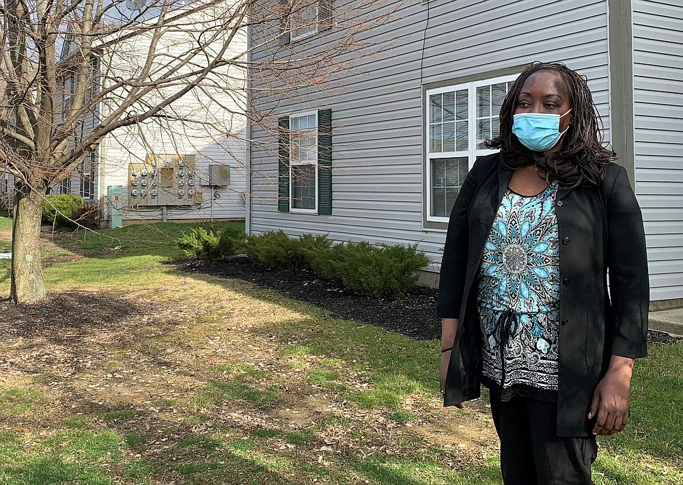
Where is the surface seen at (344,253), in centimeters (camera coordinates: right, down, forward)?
(4, 15, 930)

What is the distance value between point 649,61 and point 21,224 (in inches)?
279

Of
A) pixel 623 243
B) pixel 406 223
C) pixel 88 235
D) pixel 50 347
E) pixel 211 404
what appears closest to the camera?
pixel 623 243

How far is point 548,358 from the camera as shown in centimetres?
215

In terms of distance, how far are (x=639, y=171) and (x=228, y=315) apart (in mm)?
4825

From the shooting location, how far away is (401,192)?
983cm

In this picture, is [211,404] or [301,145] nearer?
[211,404]

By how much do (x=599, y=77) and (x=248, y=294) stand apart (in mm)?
5291

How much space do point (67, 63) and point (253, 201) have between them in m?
6.14

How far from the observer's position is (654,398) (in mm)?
4723

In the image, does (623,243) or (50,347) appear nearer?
(623,243)

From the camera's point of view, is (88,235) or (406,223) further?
(88,235)

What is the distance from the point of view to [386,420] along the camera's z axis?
175 inches

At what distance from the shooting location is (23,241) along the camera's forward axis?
7.86 meters

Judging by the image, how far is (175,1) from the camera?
21.8ft

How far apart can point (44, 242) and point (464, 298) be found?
55.8 feet

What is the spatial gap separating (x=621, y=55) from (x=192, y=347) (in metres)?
5.14

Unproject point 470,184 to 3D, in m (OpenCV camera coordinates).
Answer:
(0.46, -0.21, 2.45)

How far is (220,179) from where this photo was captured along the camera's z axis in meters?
22.1

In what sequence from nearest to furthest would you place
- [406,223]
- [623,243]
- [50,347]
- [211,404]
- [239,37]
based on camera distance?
1. [623,243]
2. [211,404]
3. [50,347]
4. [406,223]
5. [239,37]

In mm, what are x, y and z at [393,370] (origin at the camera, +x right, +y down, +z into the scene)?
(428, 1062, 5629)

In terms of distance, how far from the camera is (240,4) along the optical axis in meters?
6.12

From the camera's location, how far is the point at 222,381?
544 centimetres
